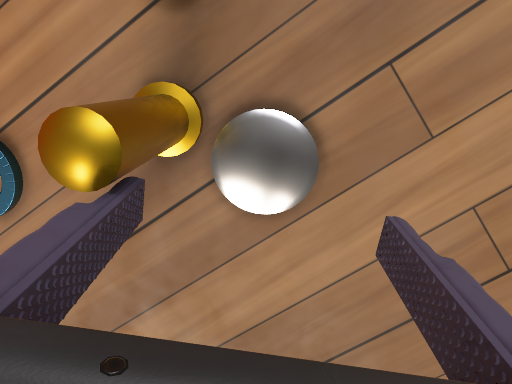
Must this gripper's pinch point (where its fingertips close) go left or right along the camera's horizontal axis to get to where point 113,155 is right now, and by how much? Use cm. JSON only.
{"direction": "left", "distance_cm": 6.2}

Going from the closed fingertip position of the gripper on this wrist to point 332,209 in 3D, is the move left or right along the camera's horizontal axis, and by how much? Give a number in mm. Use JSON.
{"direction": "right", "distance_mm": 53}

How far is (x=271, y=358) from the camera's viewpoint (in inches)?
2.94

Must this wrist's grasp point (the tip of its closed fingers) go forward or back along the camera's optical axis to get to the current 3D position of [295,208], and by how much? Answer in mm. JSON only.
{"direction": "forward", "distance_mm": 81}

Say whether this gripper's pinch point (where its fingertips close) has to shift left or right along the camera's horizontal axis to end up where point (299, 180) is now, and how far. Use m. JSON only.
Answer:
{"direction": "right", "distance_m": 0.027}

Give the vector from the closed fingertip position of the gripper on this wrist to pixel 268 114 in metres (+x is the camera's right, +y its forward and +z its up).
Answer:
(0.005, 0.054, 0.066)

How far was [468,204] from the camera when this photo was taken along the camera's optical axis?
0.912 ft

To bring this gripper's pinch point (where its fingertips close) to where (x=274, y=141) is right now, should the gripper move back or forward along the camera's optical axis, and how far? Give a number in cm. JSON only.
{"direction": "forward", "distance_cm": 5.8}

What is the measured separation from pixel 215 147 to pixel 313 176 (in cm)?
7.2

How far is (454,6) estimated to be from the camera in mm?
243

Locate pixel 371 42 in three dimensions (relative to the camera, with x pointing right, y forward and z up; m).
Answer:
(0.075, 0.252, 0.098)

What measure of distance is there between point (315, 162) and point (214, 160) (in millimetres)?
71

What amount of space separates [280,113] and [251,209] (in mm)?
72

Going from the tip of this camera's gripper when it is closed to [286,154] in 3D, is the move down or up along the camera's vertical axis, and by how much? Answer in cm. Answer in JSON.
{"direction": "up", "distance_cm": 4.0}

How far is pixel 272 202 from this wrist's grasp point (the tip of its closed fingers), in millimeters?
71

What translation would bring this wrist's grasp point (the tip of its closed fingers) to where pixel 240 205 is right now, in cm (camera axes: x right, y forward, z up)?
(-1.5, 7.4, 0.4)

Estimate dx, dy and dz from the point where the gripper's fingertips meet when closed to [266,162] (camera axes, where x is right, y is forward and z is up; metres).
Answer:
(0.004, 0.063, 0.034)

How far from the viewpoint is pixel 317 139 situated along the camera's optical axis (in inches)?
10.75

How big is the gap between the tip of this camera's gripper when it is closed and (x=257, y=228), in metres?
0.089

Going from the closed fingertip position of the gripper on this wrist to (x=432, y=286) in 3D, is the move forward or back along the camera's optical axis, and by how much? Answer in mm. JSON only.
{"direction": "back", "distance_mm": 61}
